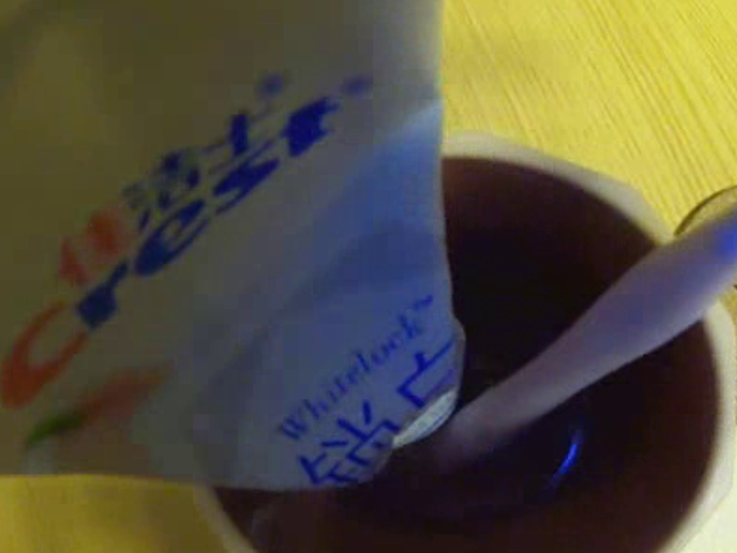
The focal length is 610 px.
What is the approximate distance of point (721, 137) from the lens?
0.630ft

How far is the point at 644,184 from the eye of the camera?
0.191 m

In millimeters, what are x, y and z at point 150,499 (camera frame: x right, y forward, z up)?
(-78, 185, -86)

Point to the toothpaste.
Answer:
(89, 192)

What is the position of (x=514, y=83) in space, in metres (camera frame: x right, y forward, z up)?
(0.053, 0.208, 0.082)

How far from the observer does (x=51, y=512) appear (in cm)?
18.8

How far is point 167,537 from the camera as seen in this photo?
181mm

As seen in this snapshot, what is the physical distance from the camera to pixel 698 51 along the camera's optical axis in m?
0.203

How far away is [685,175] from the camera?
0.624 feet

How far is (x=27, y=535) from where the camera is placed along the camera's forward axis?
0.187 m

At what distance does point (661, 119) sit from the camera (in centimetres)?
19.7

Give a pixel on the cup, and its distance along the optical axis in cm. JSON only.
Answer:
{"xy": [659, 548], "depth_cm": 7.4}
